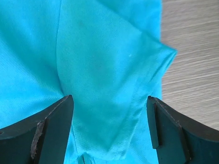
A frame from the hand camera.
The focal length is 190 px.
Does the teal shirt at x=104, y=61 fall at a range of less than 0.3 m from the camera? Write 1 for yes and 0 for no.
1

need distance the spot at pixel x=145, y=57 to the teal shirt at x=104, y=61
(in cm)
4.7 cm.

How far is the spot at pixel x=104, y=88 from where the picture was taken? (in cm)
21.1 cm.

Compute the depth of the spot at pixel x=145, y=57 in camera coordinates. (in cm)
20.8 cm.

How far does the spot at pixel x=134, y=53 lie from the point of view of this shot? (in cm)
20.7 cm.

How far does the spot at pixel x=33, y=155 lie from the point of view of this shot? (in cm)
8.0 cm.

